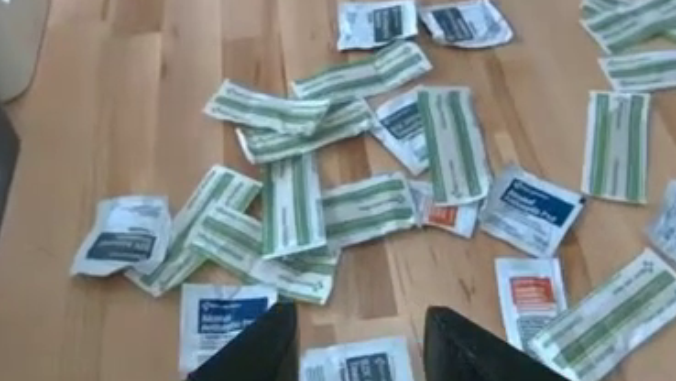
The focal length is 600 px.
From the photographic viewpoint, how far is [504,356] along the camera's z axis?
83 millimetres

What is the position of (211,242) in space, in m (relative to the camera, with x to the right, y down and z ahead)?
(-0.070, 0.029, 0.324)

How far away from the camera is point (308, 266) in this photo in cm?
31.3

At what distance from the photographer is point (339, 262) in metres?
0.32

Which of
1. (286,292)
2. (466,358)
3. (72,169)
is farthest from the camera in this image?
(72,169)

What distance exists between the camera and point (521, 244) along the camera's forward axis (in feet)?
1.05

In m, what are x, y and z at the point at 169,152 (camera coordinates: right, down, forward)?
(-0.106, -0.023, 0.370)

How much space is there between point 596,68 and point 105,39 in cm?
34.3

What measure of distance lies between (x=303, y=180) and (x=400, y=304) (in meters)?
0.09

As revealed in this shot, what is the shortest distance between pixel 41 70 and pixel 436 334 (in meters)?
0.42

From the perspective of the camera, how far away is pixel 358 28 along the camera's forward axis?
1.407ft

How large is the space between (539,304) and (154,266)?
0.664 feet

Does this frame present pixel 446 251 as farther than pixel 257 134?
No

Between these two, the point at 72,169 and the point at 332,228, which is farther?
the point at 72,169

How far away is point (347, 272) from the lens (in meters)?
0.31

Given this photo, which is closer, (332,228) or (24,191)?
(332,228)

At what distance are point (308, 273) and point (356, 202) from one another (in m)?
0.05

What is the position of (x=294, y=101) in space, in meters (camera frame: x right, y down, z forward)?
(-0.029, -0.056, 0.387)

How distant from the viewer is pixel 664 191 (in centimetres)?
33.6

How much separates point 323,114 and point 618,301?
7.72 inches

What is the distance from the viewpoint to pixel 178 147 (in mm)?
373

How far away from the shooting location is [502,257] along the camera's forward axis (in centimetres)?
31.5

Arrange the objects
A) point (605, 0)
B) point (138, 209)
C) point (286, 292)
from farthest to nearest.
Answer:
point (605, 0) > point (138, 209) > point (286, 292)
